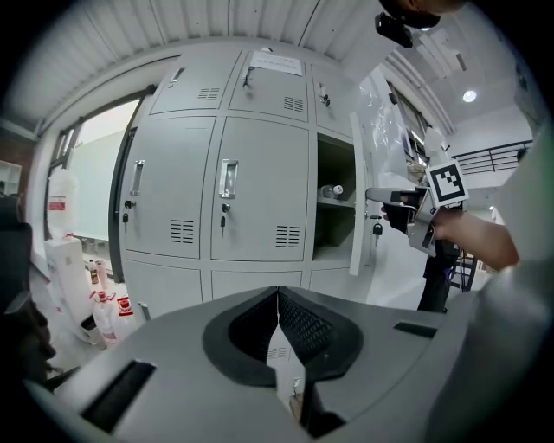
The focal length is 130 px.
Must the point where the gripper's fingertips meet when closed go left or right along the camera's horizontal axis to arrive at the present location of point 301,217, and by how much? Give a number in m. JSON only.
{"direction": "right", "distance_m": 0.066}

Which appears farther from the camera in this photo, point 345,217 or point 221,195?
point 345,217

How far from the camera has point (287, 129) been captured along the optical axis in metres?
0.36

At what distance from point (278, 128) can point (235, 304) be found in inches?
17.33

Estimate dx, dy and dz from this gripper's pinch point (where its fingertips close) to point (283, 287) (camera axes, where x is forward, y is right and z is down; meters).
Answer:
(-0.005, -0.002, 0.002)

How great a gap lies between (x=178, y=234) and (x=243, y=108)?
422 mm

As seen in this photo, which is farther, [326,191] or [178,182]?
[326,191]

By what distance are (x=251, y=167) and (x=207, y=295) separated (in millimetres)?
383

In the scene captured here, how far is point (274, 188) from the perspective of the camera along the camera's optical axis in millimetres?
353

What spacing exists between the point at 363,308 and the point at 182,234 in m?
0.39

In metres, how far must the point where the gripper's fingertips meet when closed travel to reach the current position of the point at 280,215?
0.26

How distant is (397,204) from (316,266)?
0.912 feet

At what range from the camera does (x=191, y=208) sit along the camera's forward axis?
0.31 m

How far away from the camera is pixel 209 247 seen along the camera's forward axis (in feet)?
1.06

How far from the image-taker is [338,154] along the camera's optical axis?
19.24 inches

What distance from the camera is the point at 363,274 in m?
0.43

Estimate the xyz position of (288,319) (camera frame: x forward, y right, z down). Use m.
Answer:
(0.087, 0.010, 0.075)

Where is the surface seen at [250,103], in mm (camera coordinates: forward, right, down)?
(328, -82, -384)

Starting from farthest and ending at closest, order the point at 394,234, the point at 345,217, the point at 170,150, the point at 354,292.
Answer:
the point at 345,217, the point at 354,292, the point at 394,234, the point at 170,150

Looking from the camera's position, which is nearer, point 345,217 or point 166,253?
point 166,253

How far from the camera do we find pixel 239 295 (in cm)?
9.2

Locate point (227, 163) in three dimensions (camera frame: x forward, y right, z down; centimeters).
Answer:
(32.3, -13.2, -16.2)

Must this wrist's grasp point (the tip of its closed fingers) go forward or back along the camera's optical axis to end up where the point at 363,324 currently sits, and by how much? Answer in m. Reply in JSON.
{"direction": "back", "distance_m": 0.061}

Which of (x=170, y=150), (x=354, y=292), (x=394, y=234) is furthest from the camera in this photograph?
(x=354, y=292)

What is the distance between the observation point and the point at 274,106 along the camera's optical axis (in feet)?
1.13

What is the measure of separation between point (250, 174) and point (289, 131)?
0.19 metres

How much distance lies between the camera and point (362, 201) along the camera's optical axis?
23.7 centimetres
